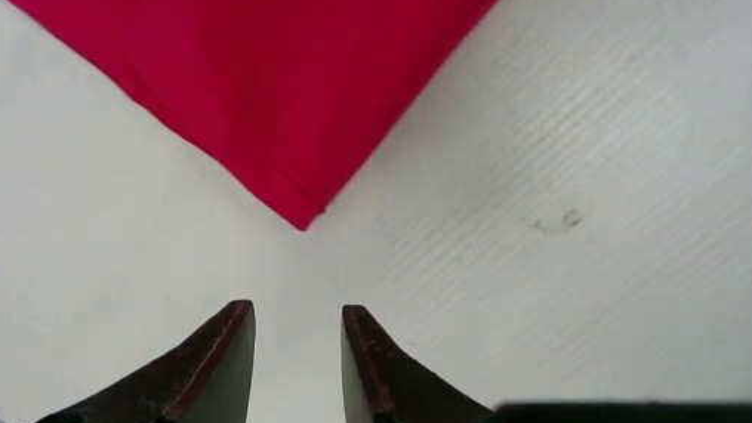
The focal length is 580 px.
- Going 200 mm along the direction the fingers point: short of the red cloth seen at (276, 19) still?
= no
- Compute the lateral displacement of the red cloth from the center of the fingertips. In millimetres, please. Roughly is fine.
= left by 10
